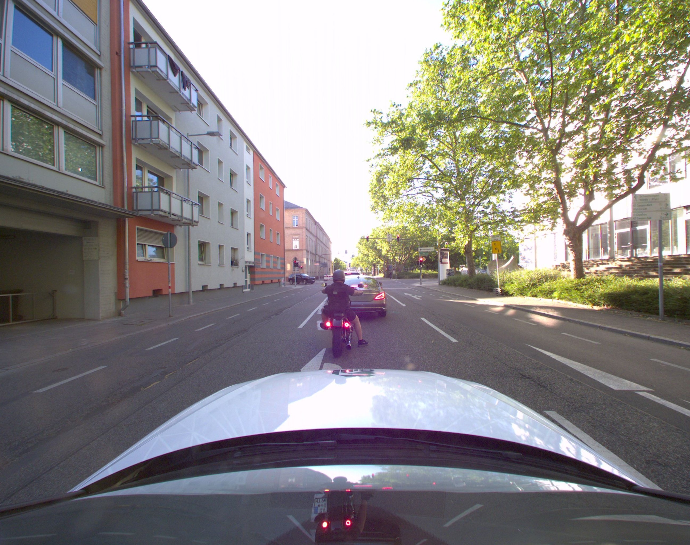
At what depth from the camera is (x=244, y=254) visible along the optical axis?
20114 millimetres

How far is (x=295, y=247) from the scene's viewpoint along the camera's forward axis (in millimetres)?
49180

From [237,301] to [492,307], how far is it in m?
13.1

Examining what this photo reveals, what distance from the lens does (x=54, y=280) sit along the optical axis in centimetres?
907

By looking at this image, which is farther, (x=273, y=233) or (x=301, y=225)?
(x=301, y=225)

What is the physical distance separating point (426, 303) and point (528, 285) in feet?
17.9

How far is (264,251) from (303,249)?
2396 cm

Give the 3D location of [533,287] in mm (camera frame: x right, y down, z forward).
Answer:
(9087, 782, 12783)

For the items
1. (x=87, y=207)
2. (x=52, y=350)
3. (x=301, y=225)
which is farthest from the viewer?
(x=301, y=225)

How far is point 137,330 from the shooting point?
773 centimetres

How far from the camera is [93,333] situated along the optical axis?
7168 millimetres

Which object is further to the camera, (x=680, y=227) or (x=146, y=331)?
(x=680, y=227)

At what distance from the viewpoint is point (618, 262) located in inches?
652

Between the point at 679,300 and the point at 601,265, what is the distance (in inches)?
511

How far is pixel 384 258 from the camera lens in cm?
6925

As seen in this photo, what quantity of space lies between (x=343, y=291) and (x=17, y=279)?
487 inches

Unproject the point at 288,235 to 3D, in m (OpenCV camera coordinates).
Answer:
(-11.62, -6.66, 48.73)

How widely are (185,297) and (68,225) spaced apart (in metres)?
5.69

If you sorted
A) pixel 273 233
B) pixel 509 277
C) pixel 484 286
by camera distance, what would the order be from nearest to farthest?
pixel 509 277 → pixel 484 286 → pixel 273 233

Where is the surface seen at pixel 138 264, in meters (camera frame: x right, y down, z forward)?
(-8.38, -0.27, 10.26)

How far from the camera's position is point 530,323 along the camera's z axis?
24.9ft

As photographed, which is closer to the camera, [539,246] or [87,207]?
[87,207]

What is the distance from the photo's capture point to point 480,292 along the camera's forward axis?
1691 centimetres
